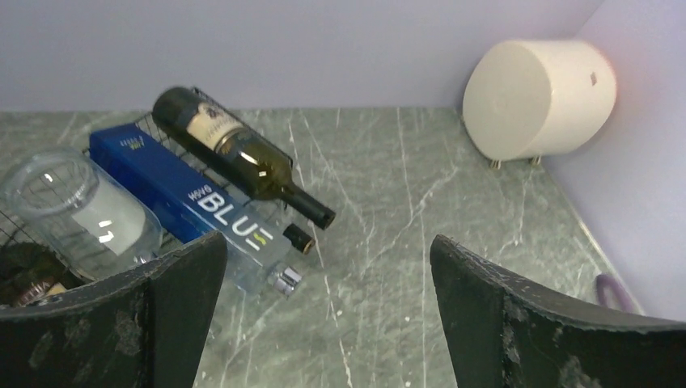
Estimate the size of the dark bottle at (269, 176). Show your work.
True span ≈ 29.3 cm
Opposite edges: (160, 96), (331, 222)
Span in the image = √((331 − 160)² + (222 − 96)²) = 212 px
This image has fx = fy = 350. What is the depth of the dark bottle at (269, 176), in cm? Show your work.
Distance = focal length × true span ÷ span in the image = 350 × 29.3 ÷ 212 = 48.4 cm
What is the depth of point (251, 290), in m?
0.398
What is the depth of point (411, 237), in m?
0.650
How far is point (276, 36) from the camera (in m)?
0.621
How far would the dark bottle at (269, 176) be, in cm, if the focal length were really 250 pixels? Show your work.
Distance = focal length × true span ÷ span in the image = 250 × 29.3 ÷ 212 = 34.6 cm
